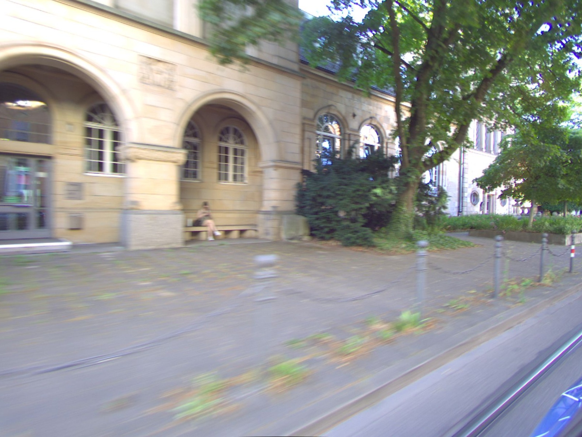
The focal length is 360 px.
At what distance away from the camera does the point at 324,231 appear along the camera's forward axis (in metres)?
12.2

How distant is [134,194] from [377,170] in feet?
27.3

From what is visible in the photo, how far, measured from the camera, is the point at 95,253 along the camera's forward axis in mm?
8669

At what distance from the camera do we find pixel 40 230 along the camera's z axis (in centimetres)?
1164

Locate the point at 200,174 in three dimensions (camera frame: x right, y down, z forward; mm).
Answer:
(-3412, -1595, 13541)

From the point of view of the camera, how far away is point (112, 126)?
11.5m

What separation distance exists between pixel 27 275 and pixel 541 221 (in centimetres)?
2285

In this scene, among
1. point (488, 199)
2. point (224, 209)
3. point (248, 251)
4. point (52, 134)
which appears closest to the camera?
point (248, 251)

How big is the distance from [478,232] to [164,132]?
1699 cm

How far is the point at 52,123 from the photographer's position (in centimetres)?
1041

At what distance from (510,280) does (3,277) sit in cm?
937

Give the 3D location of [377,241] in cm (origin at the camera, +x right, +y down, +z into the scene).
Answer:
(270, 70, 1129)

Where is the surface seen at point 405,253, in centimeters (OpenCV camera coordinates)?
(333, 98, 1056)

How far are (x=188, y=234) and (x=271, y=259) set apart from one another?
4881 millimetres

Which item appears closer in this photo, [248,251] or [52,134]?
[248,251]

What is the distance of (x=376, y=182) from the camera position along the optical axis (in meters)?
11.1

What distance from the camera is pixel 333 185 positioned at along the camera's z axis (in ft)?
37.2

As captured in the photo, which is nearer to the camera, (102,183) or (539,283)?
(539,283)

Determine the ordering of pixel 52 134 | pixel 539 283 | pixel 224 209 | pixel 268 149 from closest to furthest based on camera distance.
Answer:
pixel 539 283 → pixel 52 134 → pixel 268 149 → pixel 224 209

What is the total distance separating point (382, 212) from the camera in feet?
45.8

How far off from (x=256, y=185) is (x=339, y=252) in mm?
5830

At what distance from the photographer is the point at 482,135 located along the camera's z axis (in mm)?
31593

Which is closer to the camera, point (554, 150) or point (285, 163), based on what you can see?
point (285, 163)
